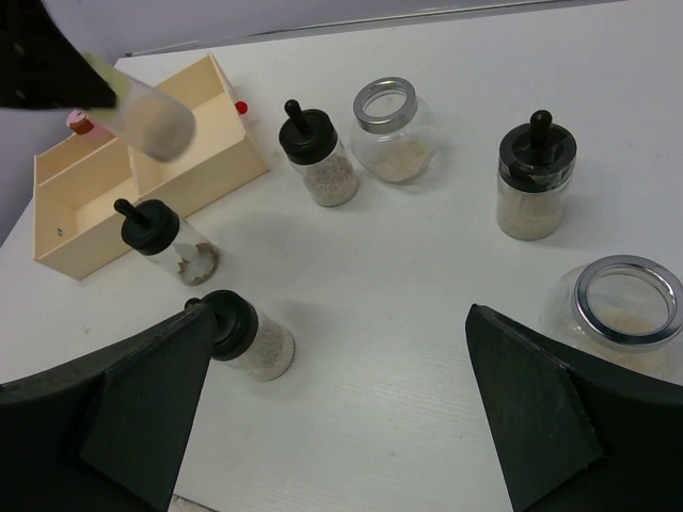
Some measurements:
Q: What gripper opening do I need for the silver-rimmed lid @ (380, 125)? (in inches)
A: Width-wise, the silver-rimmed lid @ (380, 125) comes in at 2.6 in.
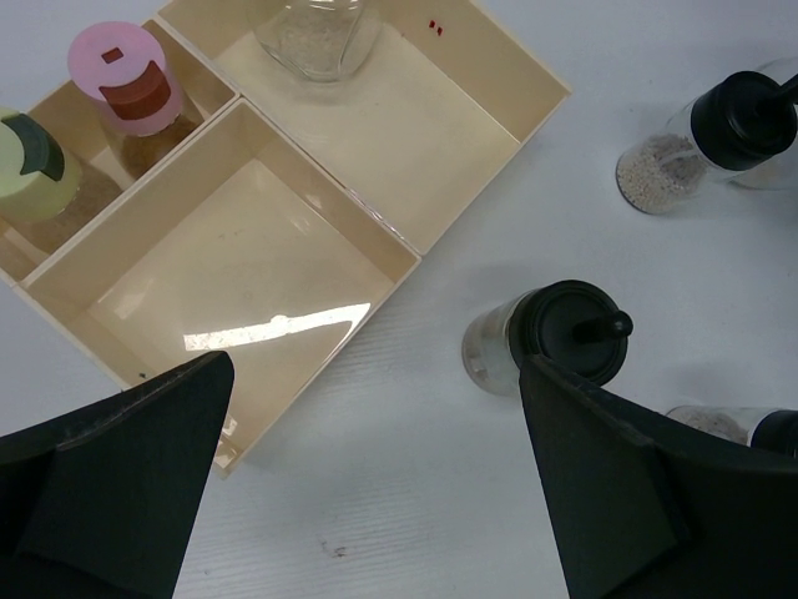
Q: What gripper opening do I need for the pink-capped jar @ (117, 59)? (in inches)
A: Width-wise, the pink-capped jar @ (117, 59) comes in at 1.6 in.
